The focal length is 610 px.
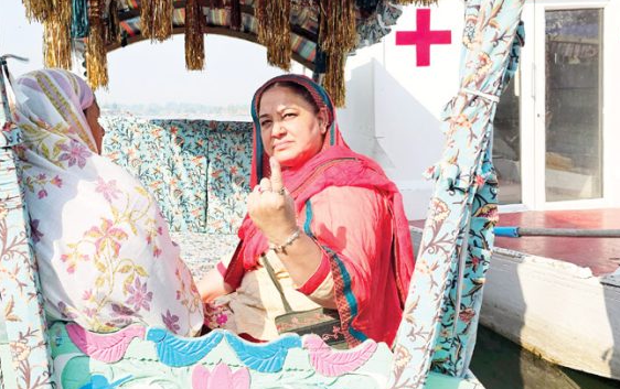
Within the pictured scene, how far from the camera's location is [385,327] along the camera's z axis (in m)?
1.87

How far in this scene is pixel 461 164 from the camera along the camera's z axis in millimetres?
1410

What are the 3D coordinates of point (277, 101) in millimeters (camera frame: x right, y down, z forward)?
(-118, -337, 2218)

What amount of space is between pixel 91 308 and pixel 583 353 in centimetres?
341

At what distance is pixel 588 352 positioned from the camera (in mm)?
3906

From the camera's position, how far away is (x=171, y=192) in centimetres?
494

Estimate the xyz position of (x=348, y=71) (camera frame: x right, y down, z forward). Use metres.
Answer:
(0.42, -1.36, 6.70)

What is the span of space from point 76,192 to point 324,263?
0.65 meters

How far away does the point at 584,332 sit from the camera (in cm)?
385

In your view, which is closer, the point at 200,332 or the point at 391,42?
the point at 200,332

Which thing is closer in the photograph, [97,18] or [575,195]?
[97,18]

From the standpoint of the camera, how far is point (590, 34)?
6284mm

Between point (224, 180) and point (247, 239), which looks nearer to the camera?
point (247, 239)

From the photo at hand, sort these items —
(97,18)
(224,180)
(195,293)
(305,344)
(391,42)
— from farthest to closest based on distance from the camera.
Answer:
(391,42) → (224,180) → (97,18) → (195,293) → (305,344)

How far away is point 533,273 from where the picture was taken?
403cm

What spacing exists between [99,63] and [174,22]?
0.77 m

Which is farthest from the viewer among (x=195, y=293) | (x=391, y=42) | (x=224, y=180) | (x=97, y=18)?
(x=391, y=42)

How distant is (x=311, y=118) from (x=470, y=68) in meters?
0.88

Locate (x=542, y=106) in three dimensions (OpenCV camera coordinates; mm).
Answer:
(2354, -895, 6185)

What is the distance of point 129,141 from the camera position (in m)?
5.05

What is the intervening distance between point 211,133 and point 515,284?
2.57m

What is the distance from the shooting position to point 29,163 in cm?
154

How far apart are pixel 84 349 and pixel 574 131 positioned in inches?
236
